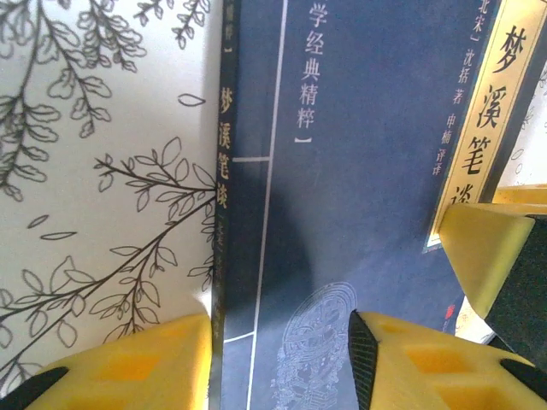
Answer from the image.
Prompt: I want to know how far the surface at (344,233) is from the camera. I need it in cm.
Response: It's about 9.6 centimetres away.

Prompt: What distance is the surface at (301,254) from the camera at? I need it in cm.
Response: Its depth is about 9.0 centimetres.

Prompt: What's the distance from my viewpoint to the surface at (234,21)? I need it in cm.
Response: 6.4 centimetres.

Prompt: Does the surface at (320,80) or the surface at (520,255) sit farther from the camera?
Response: I'd go with the surface at (520,255).

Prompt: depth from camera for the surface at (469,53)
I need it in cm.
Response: Somewhere near 9.8 centimetres.

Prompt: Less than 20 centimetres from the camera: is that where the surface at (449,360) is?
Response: Yes.

